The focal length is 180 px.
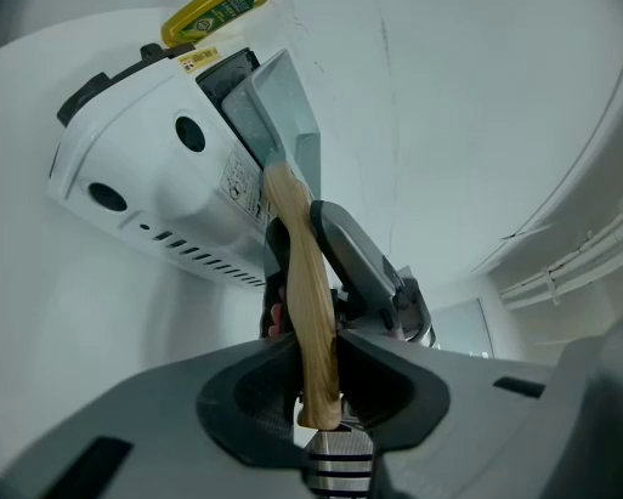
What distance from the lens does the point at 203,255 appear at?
0.123 metres

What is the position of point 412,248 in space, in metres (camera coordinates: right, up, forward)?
(0.574, 0.005, 0.969)

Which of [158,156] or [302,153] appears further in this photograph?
[302,153]

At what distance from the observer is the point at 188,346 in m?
0.134

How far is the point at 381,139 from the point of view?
1.288 ft

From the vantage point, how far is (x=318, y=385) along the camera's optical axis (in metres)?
0.083

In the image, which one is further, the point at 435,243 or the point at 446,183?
the point at 435,243

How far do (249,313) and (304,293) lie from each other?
165 mm

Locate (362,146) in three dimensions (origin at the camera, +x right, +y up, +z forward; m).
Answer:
(0.126, 0.257, 0.410)

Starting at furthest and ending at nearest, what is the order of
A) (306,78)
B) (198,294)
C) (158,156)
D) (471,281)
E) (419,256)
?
(471,281), (419,256), (306,78), (198,294), (158,156)

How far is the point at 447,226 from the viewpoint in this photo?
31.24 inches

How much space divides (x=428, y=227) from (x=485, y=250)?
3.162 ft

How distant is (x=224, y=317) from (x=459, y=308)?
285.3 centimetres

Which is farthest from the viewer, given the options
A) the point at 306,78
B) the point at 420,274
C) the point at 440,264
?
the point at 420,274

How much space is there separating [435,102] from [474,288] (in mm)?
2730

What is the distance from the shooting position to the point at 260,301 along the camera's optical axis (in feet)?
0.842

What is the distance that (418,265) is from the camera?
1239 mm

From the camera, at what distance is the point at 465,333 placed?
6.130ft

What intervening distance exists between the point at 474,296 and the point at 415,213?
2342 millimetres

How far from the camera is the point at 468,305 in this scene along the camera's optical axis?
1.972m

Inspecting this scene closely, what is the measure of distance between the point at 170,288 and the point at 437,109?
57.9 cm

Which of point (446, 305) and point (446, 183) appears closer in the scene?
point (446, 183)

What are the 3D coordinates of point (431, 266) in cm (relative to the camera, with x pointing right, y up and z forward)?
(95.2, -14.0, 130.1)
